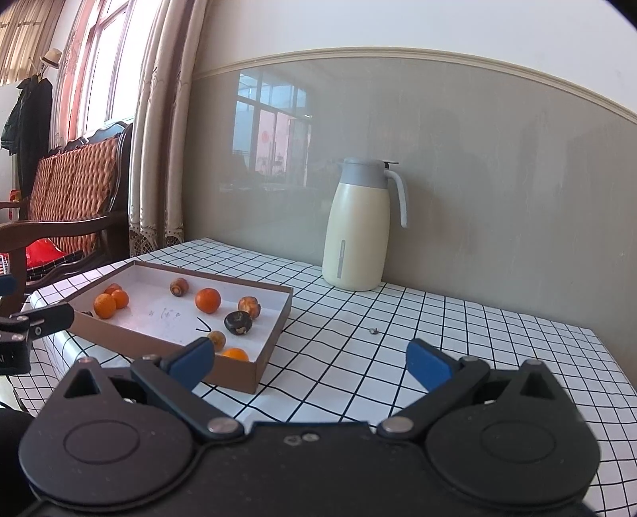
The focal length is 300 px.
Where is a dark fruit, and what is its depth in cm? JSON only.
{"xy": [237, 322], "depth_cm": 41.2}
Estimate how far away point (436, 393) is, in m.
0.07
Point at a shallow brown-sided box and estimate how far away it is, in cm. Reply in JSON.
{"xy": [158, 322], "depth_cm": 41.3}
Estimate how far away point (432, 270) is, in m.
0.65
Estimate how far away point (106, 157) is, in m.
0.88
